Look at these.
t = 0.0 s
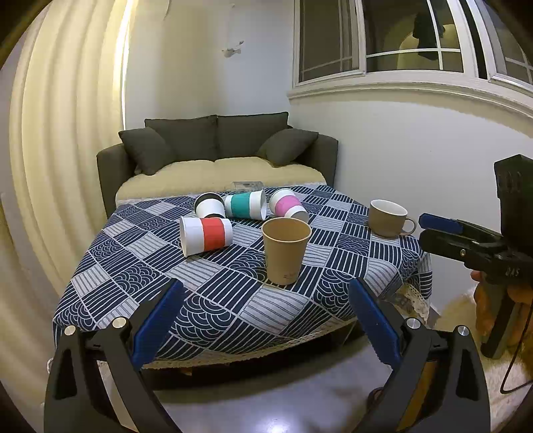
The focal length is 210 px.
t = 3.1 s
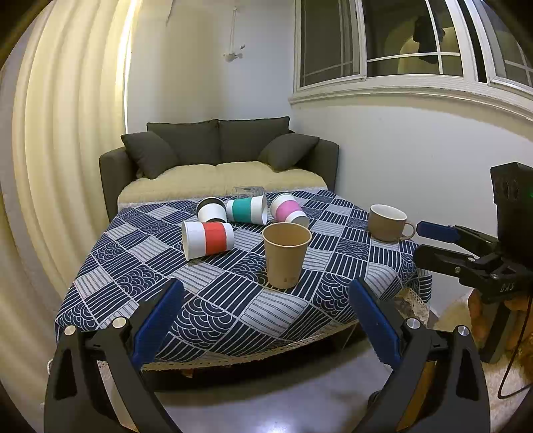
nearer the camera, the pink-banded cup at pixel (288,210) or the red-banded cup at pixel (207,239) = The red-banded cup.
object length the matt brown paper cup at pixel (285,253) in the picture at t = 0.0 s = 4 inches.
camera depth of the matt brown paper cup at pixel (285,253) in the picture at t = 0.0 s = 11 inches.
